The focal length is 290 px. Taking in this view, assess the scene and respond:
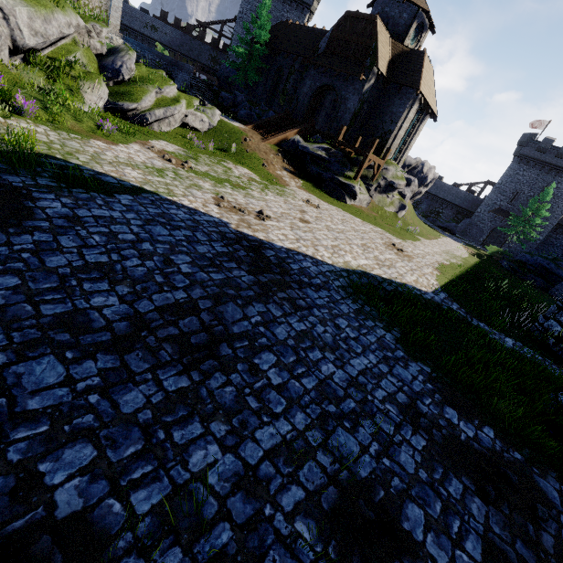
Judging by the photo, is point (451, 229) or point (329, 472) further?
point (451, 229)

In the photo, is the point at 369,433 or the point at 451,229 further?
the point at 451,229

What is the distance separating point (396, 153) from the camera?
95.3 feet

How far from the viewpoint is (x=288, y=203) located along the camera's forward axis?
14.6 m

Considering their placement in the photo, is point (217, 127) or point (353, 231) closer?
point (353, 231)

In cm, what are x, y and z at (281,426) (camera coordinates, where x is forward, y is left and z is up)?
(398, 1, -196)

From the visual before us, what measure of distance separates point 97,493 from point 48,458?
0.57 m

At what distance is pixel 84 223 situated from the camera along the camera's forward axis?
5.65 meters

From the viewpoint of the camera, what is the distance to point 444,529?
12.1 ft

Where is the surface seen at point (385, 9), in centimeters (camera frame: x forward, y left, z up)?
(2532, -898, 2362)

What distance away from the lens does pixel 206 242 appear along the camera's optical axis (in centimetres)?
706

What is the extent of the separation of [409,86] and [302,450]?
1152 inches

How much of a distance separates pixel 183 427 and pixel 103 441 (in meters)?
0.81

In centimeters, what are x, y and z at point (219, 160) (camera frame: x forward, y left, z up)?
(1707, 363, 713)

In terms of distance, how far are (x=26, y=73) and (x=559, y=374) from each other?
21682 millimetres

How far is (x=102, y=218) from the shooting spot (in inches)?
236

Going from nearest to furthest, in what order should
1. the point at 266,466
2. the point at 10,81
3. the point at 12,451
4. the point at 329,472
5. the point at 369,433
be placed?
the point at 12,451 < the point at 266,466 < the point at 329,472 < the point at 369,433 < the point at 10,81

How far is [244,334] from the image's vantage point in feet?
16.8

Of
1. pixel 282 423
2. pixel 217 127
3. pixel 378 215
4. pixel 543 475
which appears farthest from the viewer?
pixel 378 215

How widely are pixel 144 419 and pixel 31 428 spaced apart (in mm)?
1017

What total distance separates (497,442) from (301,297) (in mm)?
4716

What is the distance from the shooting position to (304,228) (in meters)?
11.8

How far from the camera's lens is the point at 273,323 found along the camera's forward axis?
18.6ft
